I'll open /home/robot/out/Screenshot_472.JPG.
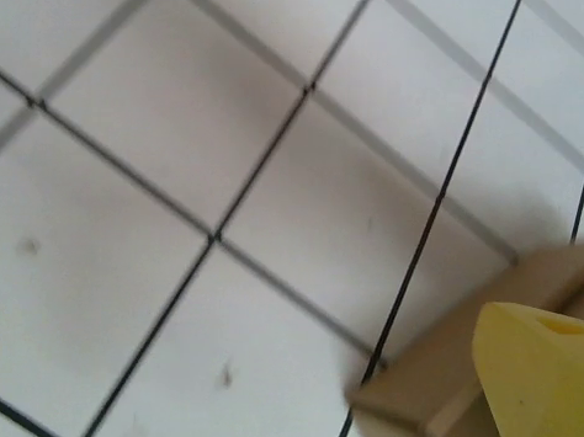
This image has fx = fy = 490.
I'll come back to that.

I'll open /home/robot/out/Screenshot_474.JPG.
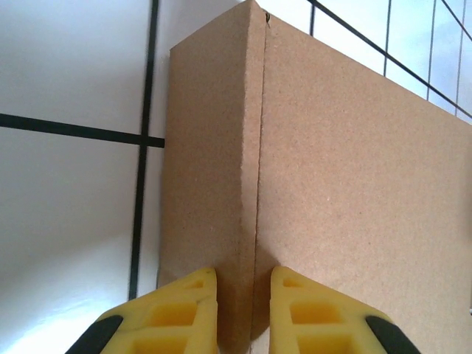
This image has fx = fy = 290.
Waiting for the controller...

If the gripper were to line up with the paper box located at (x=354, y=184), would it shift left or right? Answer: To line up with the paper box located at (x=354, y=184), the gripper must shift right.
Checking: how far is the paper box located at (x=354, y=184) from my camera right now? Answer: The camera sees the paper box located at (x=354, y=184) at a depth of 11.8 centimetres.
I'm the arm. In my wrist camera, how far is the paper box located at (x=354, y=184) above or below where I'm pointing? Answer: In gripper coordinates, the vertical delta from the gripper's pointing axis to the paper box located at (x=354, y=184) is 1.7 centimetres up.
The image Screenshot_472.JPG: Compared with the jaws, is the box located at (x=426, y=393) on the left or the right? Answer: The lateral correction needed for the box located at (x=426, y=393) is to the right.
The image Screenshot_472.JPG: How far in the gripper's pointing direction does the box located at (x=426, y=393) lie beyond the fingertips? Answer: Counting only the direction the gripper points, the box located at (x=426, y=393) is ahead of the jaw tips by 6.6 centimetres.
